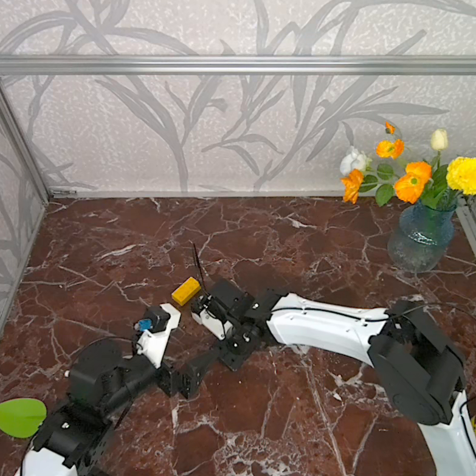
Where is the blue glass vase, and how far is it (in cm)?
(423, 236), 99.3 cm
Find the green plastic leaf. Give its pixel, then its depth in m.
(19, 417), 0.847 m
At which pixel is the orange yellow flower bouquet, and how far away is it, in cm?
(437, 183), 88.2 cm
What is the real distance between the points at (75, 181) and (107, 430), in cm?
80.3
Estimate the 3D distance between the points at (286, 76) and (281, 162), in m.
0.25
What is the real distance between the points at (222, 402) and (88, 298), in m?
0.40
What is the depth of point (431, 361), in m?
0.55
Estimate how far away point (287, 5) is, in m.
0.89
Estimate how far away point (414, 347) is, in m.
0.58
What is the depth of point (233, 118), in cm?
109.8
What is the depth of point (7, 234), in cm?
109.7
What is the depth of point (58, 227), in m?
1.17
